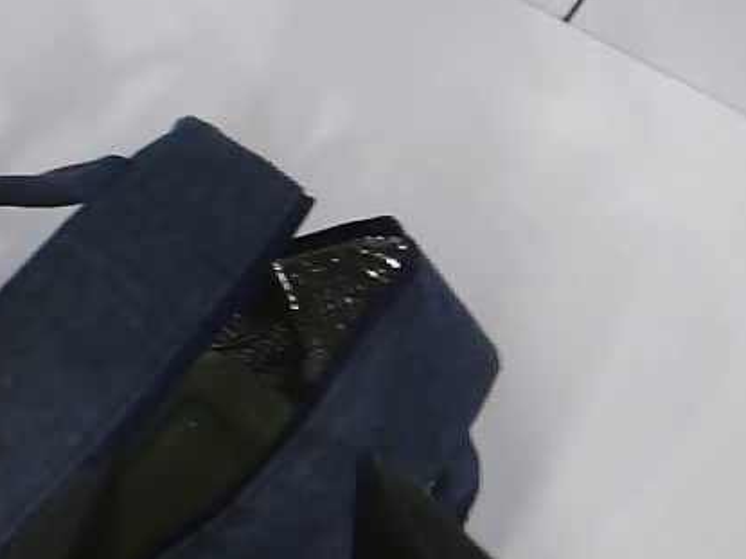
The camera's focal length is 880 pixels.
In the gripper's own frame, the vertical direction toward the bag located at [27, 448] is down.
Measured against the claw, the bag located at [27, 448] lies left.
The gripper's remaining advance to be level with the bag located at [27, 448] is 10.4 cm.
